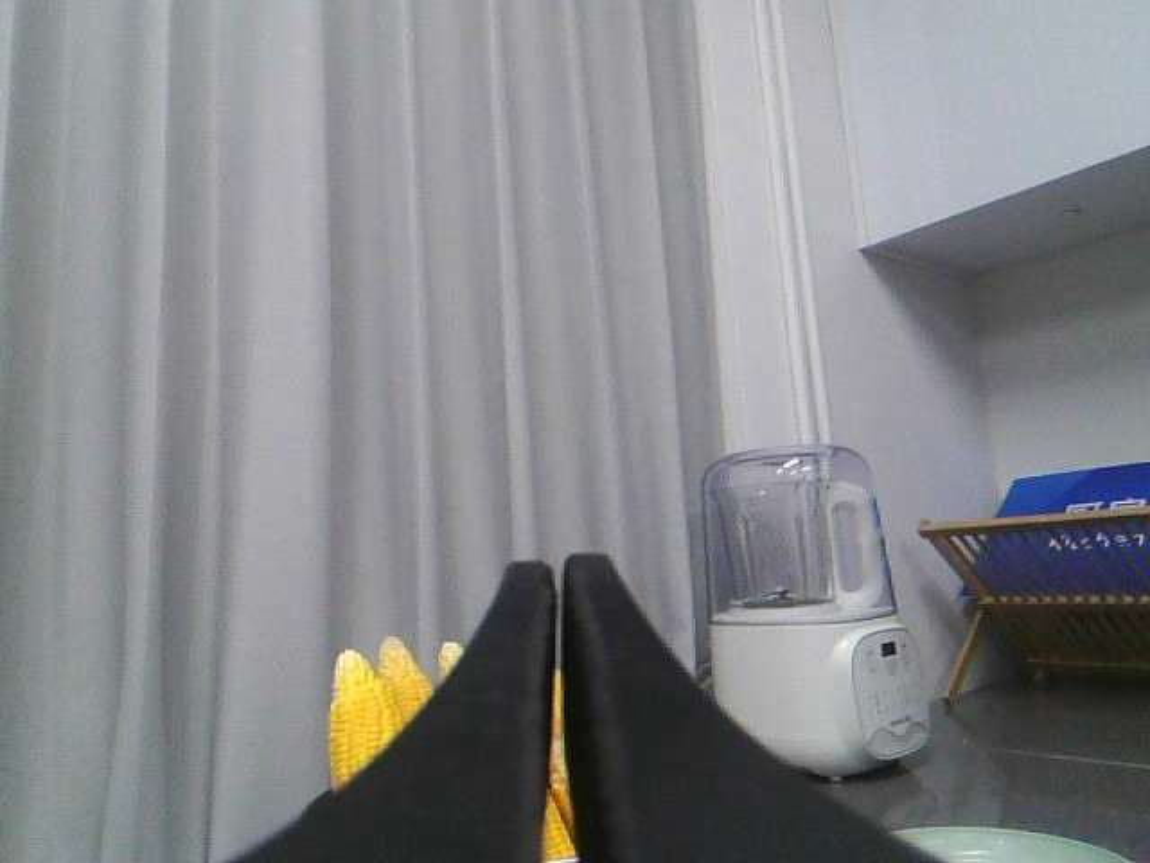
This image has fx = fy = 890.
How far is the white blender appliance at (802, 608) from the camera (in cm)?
101.9
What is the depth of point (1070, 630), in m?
1.412
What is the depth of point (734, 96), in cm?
144.6
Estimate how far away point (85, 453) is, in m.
0.756
